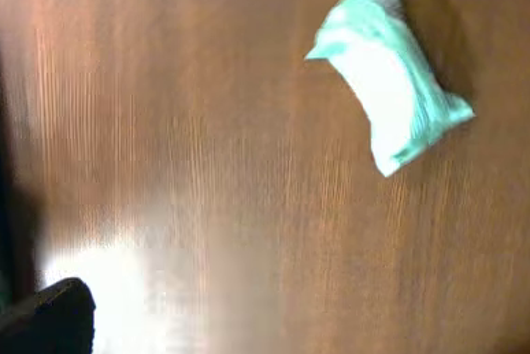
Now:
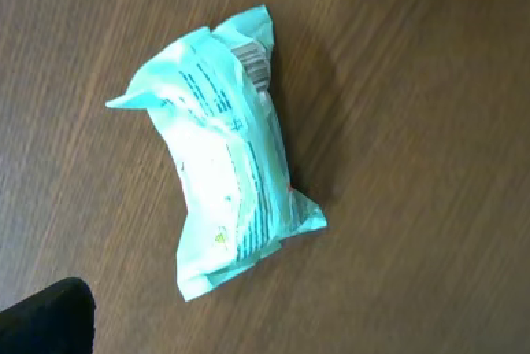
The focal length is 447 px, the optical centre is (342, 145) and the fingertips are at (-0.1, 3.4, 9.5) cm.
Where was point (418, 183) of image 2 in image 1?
out of view
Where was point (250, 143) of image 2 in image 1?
[399, 54]
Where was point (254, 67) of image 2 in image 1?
[391, 8]
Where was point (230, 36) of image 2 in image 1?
out of view
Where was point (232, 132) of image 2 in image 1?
[385, 48]
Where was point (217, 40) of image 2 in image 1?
out of view
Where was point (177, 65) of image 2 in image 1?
[339, 19]
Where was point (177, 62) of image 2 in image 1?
[339, 18]
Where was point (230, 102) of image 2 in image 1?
[379, 31]
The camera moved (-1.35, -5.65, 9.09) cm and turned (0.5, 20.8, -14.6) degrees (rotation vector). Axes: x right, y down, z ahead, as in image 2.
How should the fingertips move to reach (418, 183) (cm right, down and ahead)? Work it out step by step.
In image 1: out of view, so can't triangulate
Estimated depth ≈ 28.1 cm
Right of the camera = (x - centre x) · depth / focal length = (418 - 342) · 28.1 / 447 = 4.8 cm
Down from the camera = (y - centre y) · depth / focal length = (183 - 145) · 28.1 / 447 = 2.4 cm
From the fingertips = (right, down, depth) - fingertips = (4.8, 2.4, 28.1) - (-0.1, 3.4, 9.5) = (4.9, -1.0, 18.6) cm
Between the fingers? no
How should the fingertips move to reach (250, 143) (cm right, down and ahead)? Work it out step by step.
In image 1: (399, 54)
Lens distortion: small
Corrected for the turn = (399, 54) rotated by (-0.5, -20.8, 14.6) degrees = (258, 54)
Parallax in y = 54 - 143 = -89 px
Pixels from centre = 54 - 145 = -91 px
Depth = (focal length · move down - pixels from centre · move ahead) / parallax = (447 · (-5.65) - (-91) · 9.09) / (-89) = (-2525.55 - (-827.19)) / (-89) = -1698.36 / (-89) = 19.1 cm
Right of the camera = (x - centre x) · depth / focal length = (250 - 342) · 19.1 / 447 = -3.9 cm
Down from the camera = (y - centre y) · depth / focal length = (143 - 145) · 19.1 / 447 = -0.1 cm
From the fingertips = (right, down, depth) - fingertips = (-3.9, -0.1, 19.1) - (-0.1, 3.4, 9.5) = (-3.8, -3.5, 9.6) cm
Between the fingers? no
